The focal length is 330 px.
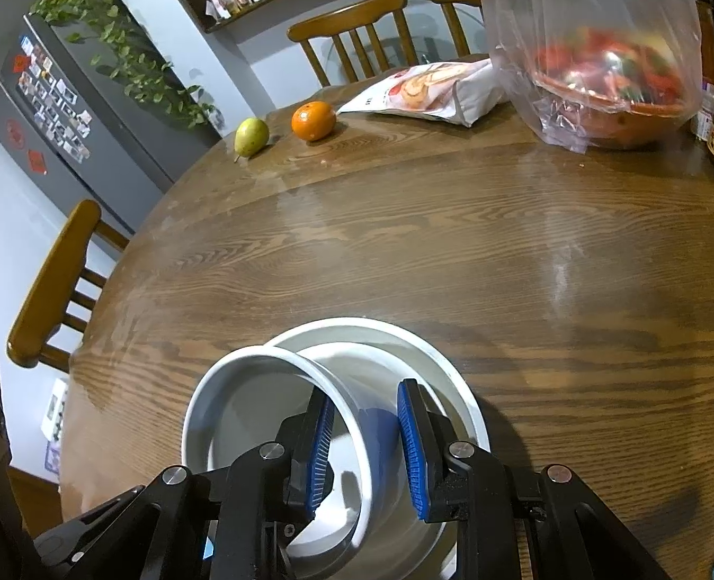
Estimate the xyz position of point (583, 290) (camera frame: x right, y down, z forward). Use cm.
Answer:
(14.0, -0.1, 16.8)

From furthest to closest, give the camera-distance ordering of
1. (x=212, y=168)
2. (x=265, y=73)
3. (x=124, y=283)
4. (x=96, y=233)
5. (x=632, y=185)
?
(x=265, y=73) → (x=96, y=233) → (x=212, y=168) → (x=124, y=283) → (x=632, y=185)

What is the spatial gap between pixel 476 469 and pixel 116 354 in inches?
17.23

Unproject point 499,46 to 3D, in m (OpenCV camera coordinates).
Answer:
(0.125, -0.222, 0.213)

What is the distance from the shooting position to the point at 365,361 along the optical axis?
0.466 feet

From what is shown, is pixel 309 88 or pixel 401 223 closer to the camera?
pixel 401 223

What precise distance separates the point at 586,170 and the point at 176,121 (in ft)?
4.80

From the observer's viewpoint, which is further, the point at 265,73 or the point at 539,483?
the point at 265,73

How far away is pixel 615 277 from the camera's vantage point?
16.2 centimetres

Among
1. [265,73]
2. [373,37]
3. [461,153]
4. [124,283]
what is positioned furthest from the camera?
[265,73]

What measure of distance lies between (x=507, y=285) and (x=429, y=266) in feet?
0.18

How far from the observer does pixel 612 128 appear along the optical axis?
0.19 m

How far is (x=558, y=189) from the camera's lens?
0.715ft

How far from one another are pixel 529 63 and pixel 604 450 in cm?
30.6

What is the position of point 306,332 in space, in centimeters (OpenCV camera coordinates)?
(-2.5, 2.1, 16.0)

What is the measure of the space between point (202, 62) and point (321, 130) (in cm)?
113.8

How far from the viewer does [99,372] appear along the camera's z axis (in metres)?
0.34

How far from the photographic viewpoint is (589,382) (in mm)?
139

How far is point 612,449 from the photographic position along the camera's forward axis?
0.11 metres

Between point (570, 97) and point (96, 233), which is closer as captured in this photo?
point (570, 97)

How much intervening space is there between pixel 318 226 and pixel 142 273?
1.044 feet

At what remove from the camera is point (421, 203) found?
10.44 inches

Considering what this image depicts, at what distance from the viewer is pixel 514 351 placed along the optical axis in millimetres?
168
